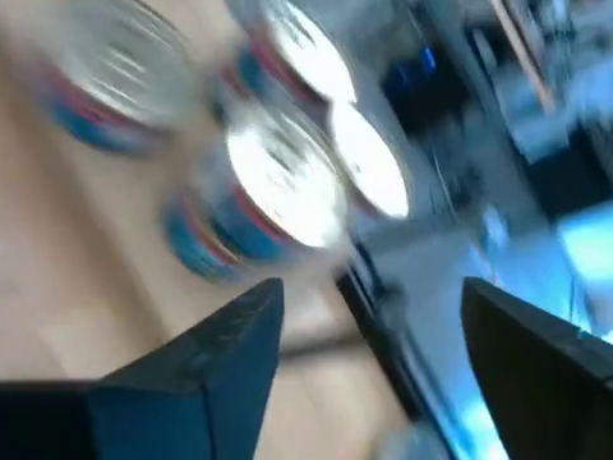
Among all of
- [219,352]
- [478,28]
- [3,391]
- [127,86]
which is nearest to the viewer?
[3,391]

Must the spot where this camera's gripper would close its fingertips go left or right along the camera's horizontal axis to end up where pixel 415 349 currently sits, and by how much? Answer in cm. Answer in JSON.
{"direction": "right", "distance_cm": 9.9}

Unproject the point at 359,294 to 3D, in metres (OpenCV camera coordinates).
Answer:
(0.052, 0.063, 0.402)

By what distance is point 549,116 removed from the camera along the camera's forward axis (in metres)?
2.592

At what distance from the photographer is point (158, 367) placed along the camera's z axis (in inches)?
2.53

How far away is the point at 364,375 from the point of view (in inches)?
15.10

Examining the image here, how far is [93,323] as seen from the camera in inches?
10.01

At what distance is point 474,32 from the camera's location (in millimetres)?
2425

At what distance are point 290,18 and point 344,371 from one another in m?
0.287

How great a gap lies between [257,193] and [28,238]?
13.9 cm

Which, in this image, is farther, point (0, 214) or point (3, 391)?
point (0, 214)

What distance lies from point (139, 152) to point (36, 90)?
61 millimetres

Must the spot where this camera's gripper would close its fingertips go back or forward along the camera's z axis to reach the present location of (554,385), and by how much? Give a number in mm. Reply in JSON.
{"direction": "back", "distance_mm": 41}

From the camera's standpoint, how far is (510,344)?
0.269 feet

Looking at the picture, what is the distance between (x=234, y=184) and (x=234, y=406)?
167 millimetres

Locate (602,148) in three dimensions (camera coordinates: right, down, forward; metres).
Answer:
(1.935, -0.531, 2.570)

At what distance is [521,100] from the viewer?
8.481ft

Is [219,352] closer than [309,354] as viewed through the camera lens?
Yes

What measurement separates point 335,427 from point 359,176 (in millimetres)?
211

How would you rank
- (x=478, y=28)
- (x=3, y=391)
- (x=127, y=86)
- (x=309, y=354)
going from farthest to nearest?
(x=478, y=28) → (x=309, y=354) → (x=127, y=86) → (x=3, y=391)

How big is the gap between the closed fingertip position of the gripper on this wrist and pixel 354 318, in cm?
29.7

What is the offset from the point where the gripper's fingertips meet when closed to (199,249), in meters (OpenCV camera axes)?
(-0.080, -0.007, 0.141)

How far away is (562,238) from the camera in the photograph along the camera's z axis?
2.883 m

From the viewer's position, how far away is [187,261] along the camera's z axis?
10.06 inches

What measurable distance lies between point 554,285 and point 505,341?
323.7 centimetres

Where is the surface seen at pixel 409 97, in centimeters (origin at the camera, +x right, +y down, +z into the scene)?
(65.0, -83.2, 257.4)
